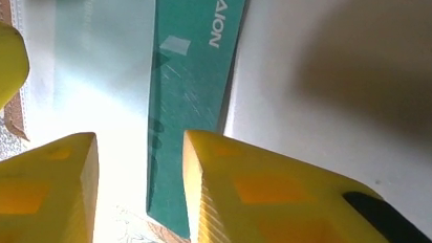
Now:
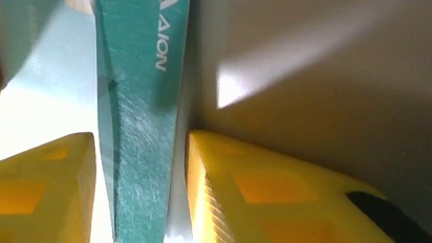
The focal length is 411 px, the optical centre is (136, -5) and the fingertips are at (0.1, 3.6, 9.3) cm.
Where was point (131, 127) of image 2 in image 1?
[178, 99]
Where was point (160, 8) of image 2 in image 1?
out of view
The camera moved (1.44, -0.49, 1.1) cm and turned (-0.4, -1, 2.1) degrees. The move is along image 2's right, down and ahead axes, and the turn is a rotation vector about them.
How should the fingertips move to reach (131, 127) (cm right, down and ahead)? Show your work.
Same point in image 1: (178, 99)
Lens distortion: small
Without the rotation = (178, 99) rotated by (0.4, 1, -2.1) degrees = (189, 94)
Disparity in x = 189 − 131 = 58 px
Pixels from centre = 189 − 136 = 53 px
Depth = (focal length × move right − pixels from centre × move ahead) / disparity = (411 × 1.44 − 53 × 1.1) / 58 = (591.84 − 58.3) / 58 = 533.54 / 58 = 9.2 cm
Right of the camera = (x − centre x) × depth / focal length = (131 − 136) × 9.2 / 411 = -0.1 cm
Down from the camera = (y − centre y) × depth / focal length = (127 − (-5)) × 9.2 / 411 = 3.0 cm
From the fingertips = (right, down, depth) − fingertips = (-0.1, 3.0, 9.2) − (0.1, 3.6, 9.3) = (-0.2, -0.6, -0.1) cm
Between the fingers? yes
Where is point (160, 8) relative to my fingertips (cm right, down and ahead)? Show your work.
Same point in image 1: out of view, so can't triangulate
Estimated depth ≈ 8.2 cm
Right of the camera = (x − centre x) × depth / focal length = (160 − 136) × 8.2 / 411 = 0.5 cm
Down from the camera = (y − centre y) × depth / focal length = (8 − (-5)) × 8.2 / 411 = 0.3 cm
From the fingertips = (right, down, depth) − fingertips = (0.5, 0.3, 8.2) − (0.1, 3.6, 9.3) = (0.4, -3.3, -1.1) cm
Between the fingers? no
